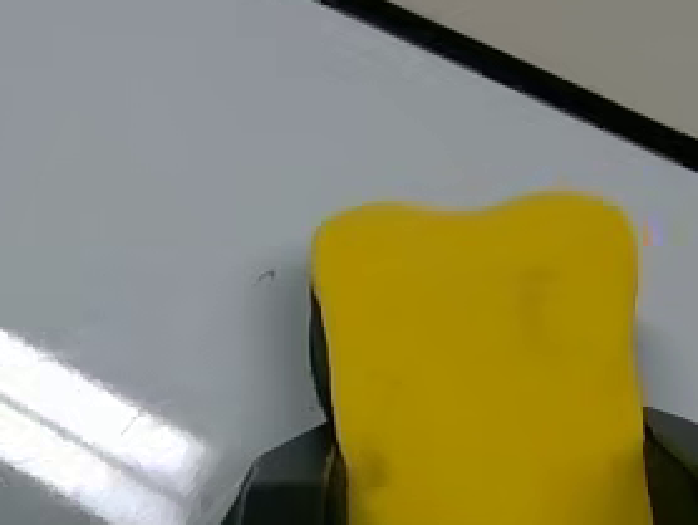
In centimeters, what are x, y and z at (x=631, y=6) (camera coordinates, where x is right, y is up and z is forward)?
(4.0, 3.6, 14.3)

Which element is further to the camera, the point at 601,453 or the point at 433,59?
the point at 433,59

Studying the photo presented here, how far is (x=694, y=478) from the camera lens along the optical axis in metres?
0.080

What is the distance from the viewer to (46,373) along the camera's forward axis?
11.3 cm

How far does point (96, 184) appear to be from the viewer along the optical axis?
0.123 m

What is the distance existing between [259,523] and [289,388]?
3.6 cm

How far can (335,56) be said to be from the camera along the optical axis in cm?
13.4

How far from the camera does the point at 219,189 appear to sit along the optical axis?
0.124m

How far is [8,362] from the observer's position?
11.4cm

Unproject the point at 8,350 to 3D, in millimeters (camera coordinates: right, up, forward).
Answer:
(-39, -10, 114)

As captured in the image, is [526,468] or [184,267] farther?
[184,267]

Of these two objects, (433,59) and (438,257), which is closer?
(438,257)

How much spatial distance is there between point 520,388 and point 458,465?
0.010 m

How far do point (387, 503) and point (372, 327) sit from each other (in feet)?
0.059

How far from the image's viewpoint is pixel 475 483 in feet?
0.296

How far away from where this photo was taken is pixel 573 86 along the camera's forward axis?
135 millimetres

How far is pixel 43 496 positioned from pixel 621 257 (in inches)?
2.64

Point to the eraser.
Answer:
(500, 516)
